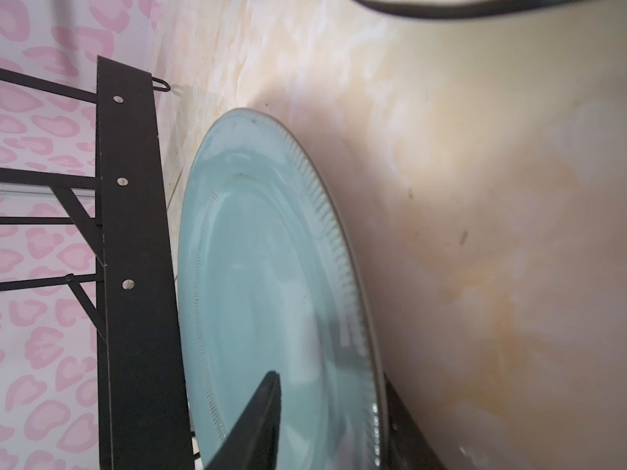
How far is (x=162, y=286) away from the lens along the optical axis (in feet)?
0.793

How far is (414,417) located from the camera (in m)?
0.084

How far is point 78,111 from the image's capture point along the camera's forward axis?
1.831ft

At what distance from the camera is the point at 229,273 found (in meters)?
0.168

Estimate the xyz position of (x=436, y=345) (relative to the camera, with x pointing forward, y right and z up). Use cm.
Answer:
(7.8, 3.7, -3.2)

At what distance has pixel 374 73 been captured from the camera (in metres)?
0.095

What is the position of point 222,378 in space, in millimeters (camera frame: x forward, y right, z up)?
(179, -61, -90)

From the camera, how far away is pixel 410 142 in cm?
8.4

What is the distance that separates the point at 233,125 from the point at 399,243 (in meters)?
0.095

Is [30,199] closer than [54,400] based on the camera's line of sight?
No

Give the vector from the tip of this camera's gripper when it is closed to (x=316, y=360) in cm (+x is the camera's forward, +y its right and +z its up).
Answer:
(1.0, -0.2, 0.4)

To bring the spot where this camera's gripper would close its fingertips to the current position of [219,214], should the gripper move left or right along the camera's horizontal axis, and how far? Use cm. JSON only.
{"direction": "left", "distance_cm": 6.2}

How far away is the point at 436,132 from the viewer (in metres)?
0.078

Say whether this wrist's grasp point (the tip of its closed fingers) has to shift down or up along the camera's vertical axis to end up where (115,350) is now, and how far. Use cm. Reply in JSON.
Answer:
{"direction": "down", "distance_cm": 3.1}

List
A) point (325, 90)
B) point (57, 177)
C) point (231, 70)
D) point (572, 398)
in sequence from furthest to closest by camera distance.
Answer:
point (57, 177)
point (231, 70)
point (325, 90)
point (572, 398)

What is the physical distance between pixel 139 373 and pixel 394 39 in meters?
0.258

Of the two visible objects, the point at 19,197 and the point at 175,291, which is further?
the point at 19,197

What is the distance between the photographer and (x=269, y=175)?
113 millimetres

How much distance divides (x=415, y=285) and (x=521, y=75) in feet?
0.192

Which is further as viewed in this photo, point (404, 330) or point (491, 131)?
point (404, 330)

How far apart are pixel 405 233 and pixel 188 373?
21.0 cm

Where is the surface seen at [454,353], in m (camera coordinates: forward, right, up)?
(0.074, 0.041, -0.032)

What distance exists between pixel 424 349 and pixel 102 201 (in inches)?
11.01

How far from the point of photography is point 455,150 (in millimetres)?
73

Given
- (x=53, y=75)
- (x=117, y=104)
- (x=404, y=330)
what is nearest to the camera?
(x=404, y=330)

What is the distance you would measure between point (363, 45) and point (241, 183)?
0.268 feet

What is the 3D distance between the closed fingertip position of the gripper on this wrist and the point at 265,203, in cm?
7.6
